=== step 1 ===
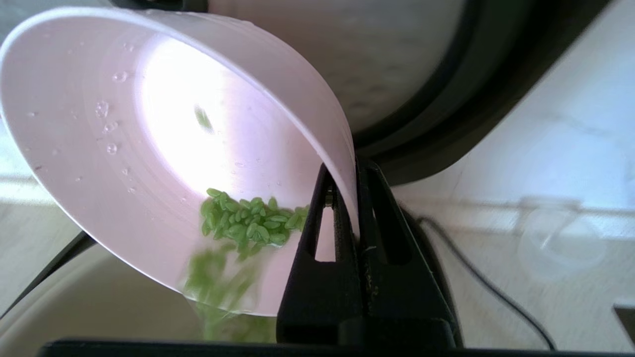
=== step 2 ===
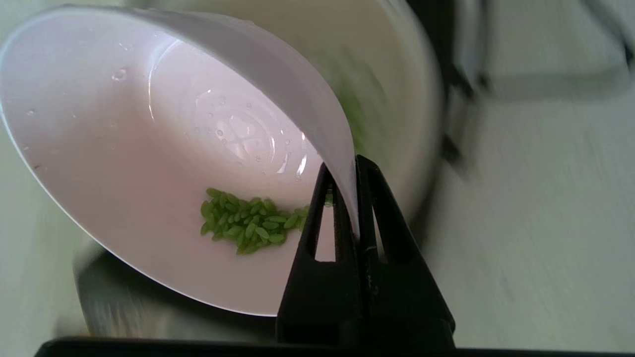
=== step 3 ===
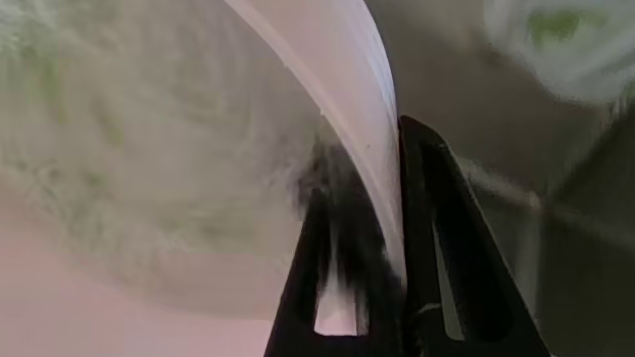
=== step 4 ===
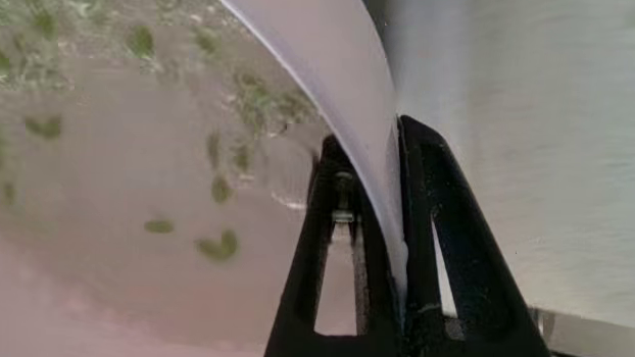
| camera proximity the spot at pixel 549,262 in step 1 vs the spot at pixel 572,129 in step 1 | spot at pixel 572,129 in step 1 |
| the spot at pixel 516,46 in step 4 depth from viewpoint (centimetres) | 33.6 |
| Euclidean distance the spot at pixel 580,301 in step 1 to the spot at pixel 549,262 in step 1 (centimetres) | 5.8 |
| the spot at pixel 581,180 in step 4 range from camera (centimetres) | 35.8 |
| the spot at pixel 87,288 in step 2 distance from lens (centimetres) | 23.8 |
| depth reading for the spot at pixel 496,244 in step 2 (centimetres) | 32.2 |
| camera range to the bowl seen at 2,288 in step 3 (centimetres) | 16.0 |
